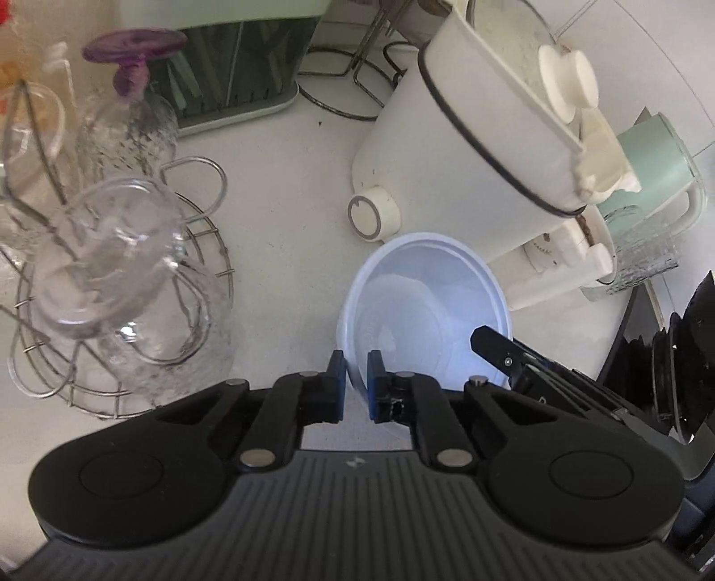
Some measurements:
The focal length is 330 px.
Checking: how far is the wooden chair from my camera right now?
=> I can't find the wooden chair in this picture.
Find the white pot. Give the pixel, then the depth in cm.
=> (469, 148), 16.9 centimeters
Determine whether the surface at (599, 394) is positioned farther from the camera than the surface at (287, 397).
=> Yes
